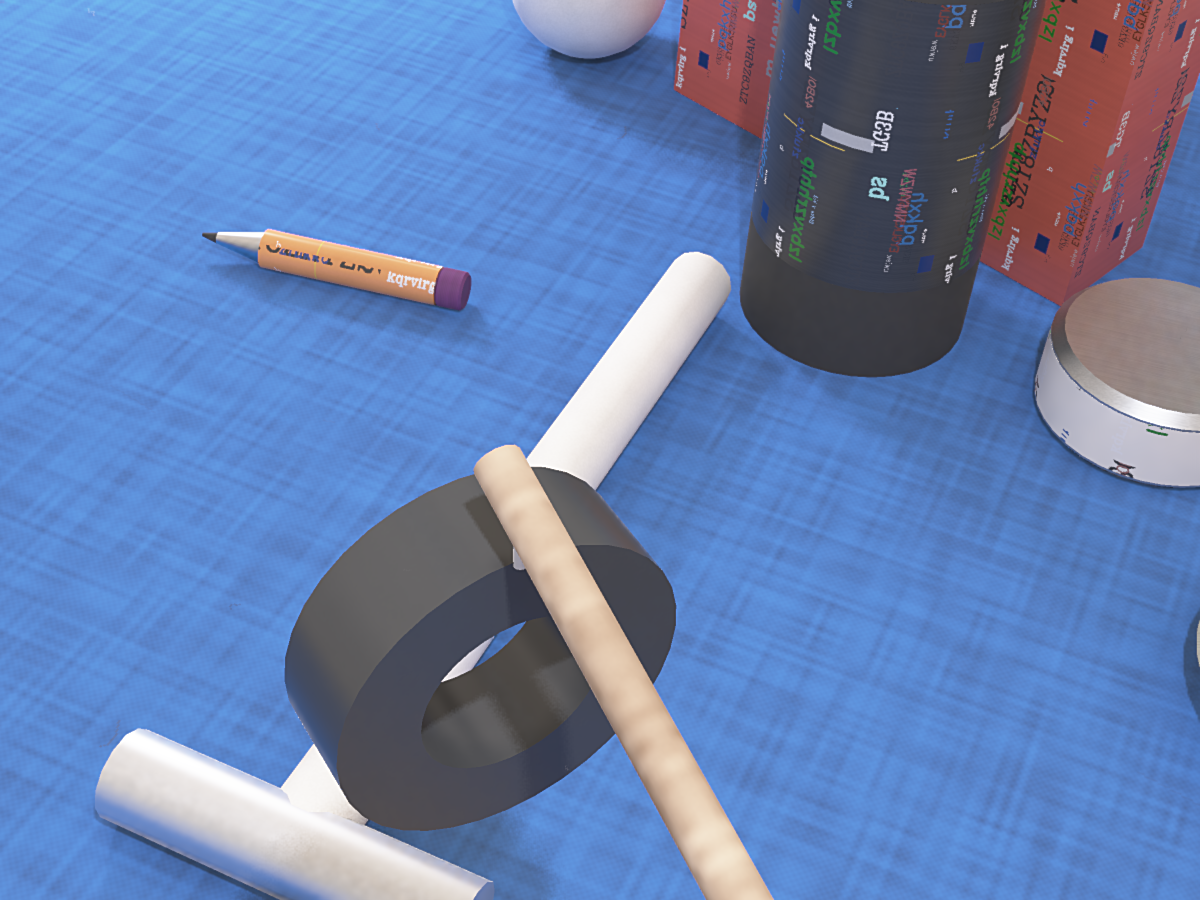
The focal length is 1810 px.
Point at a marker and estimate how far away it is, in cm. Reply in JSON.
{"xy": [350, 266], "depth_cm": 68.8}
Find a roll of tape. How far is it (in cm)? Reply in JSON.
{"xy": [431, 621], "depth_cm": 25.9}
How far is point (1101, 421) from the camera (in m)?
0.633
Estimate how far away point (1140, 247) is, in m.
0.749
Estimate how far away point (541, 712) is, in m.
0.296
